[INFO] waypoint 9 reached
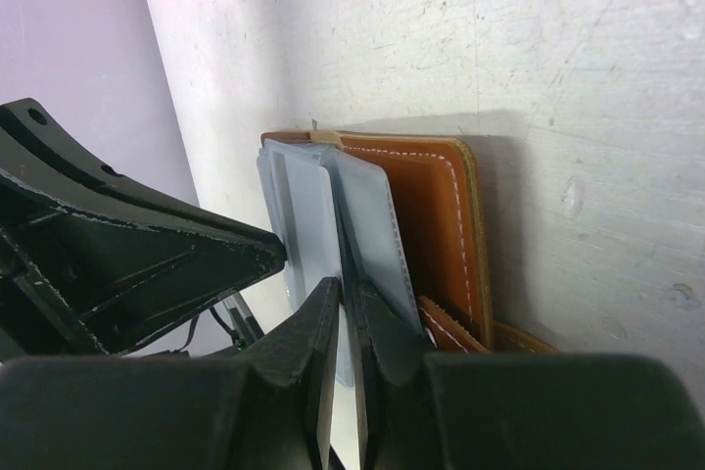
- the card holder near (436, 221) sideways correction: 0.023 metres right.
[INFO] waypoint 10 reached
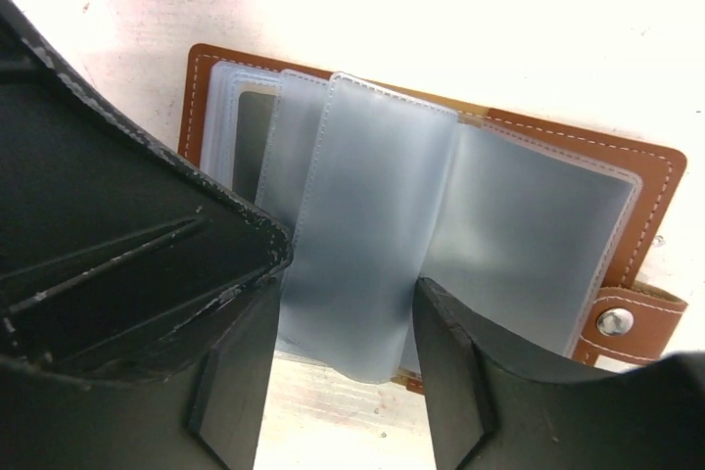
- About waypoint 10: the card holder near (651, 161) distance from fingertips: 0.106 metres.
